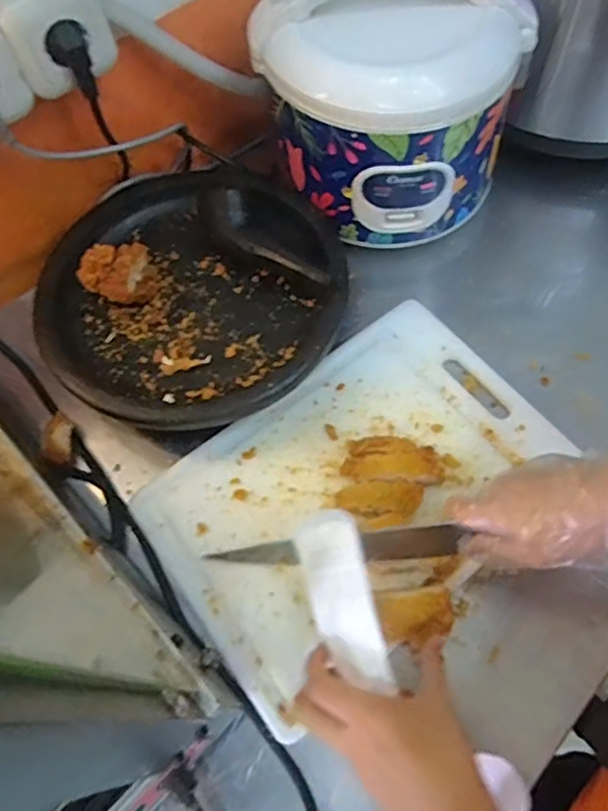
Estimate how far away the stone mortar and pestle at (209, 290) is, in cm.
62.3
